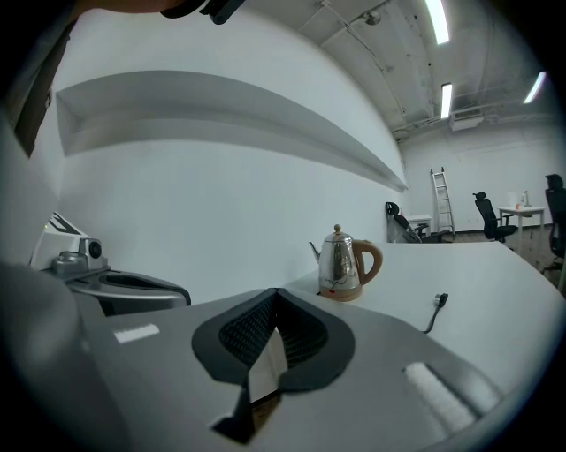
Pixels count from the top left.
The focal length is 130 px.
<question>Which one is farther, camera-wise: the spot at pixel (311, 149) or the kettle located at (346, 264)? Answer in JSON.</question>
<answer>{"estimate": "spot at pixel (311, 149)"}</answer>
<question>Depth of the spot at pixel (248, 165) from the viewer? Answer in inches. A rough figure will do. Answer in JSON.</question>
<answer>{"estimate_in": 19}</answer>
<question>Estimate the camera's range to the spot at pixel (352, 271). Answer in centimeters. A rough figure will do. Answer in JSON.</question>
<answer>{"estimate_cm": 37}</answer>
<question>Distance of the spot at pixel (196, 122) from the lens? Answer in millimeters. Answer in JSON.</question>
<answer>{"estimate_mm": 363}</answer>
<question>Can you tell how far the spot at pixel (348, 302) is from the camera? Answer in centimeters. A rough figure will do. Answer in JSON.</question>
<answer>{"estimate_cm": 36}</answer>
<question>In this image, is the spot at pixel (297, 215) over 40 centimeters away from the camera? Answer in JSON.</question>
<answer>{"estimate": true}</answer>
